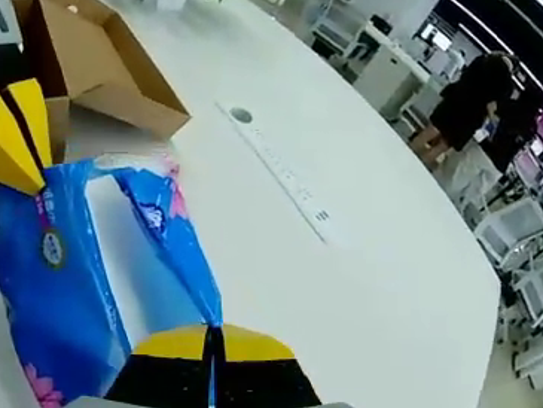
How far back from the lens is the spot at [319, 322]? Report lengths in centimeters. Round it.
It's roughly 35 centimeters from the lens.

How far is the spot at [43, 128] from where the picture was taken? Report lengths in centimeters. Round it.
It's about 11 centimeters away.

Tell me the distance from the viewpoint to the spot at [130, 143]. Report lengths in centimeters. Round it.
35 centimeters from the camera.

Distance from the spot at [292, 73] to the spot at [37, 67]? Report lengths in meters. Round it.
Roughly 0.61 meters in a straight line.

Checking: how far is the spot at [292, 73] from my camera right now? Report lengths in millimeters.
Roughly 764 millimeters from the viewpoint.

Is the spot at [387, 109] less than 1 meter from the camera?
No

